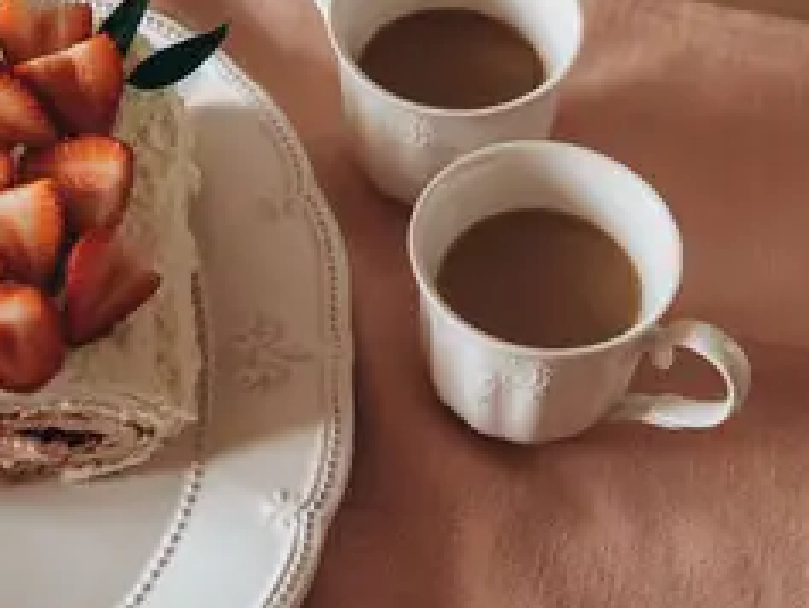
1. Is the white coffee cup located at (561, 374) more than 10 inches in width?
no
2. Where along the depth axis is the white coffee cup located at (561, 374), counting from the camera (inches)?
38.2 inches
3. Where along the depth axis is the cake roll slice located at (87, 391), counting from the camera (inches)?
36.5 inches
